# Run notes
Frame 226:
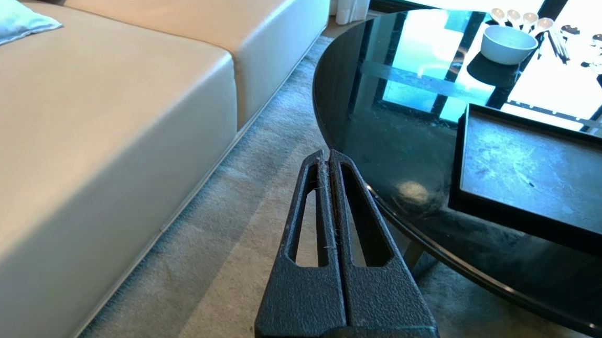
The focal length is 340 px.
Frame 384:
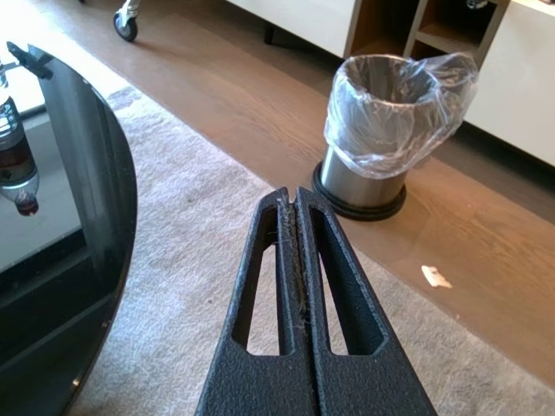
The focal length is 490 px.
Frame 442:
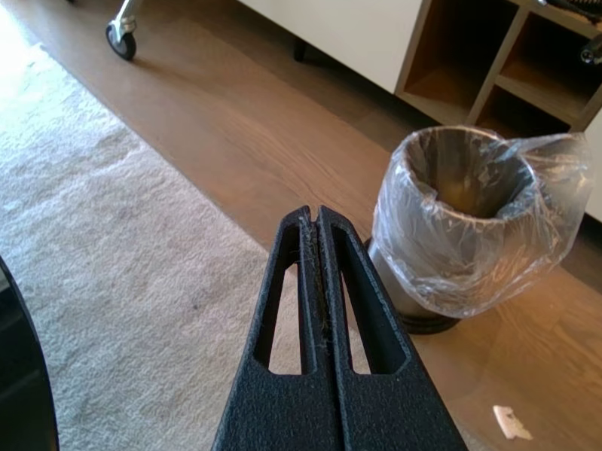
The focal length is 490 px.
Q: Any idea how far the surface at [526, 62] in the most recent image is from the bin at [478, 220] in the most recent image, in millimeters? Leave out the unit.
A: 475
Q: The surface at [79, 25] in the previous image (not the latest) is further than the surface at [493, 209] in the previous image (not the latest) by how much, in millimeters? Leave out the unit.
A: 486
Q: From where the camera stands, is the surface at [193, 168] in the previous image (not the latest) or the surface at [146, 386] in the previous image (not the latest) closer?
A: surface at [146, 386] in the previous image (not the latest)
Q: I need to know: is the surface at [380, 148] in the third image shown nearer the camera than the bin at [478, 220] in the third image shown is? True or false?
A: false
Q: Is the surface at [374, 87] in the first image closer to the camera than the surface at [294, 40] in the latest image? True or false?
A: true
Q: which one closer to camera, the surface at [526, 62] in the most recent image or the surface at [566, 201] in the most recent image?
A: surface at [566, 201] in the most recent image
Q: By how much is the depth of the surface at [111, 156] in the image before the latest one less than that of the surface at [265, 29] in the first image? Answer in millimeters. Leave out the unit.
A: 431
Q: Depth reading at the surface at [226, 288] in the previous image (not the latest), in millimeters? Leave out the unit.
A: 975
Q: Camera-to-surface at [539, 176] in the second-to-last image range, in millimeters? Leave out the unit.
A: 1334
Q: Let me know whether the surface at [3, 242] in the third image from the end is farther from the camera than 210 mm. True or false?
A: true
